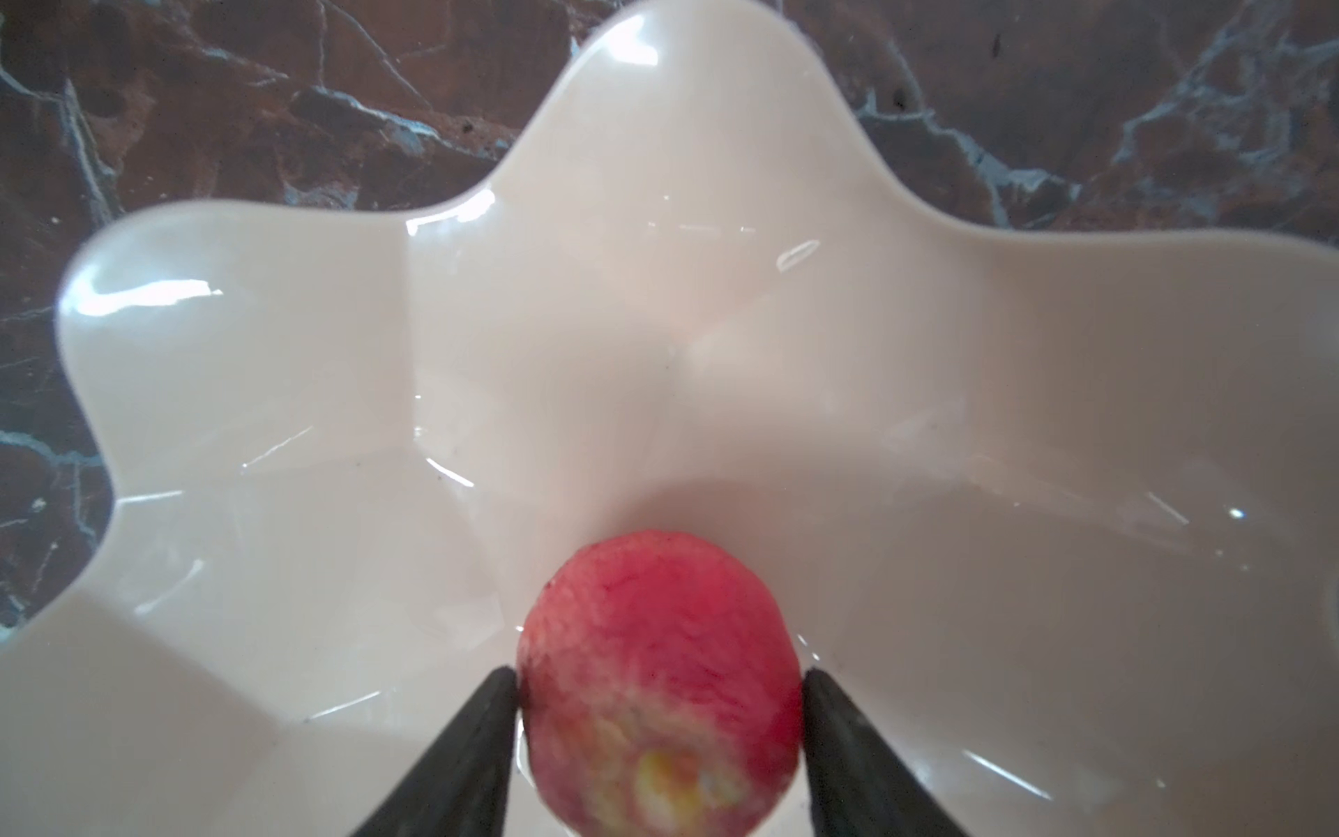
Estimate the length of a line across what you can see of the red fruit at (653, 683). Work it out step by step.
Physical span ≈ 5.1 cm
Edge pixels: (521, 683), (800, 683)
Span in the image = 800 - 521 = 279 px
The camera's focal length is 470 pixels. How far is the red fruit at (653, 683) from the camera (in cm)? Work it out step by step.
Distance from the camera = focal length * physical span / span in the image = 470 * 5.1 / 279 = 8.6 cm
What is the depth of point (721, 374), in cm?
10.9
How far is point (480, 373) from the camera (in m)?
0.106
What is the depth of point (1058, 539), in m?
0.092
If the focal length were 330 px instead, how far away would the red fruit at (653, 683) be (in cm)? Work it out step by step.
Distance from the camera = focal length * physical span / span in the image = 330 * 5.1 / 279 = 6.0 cm
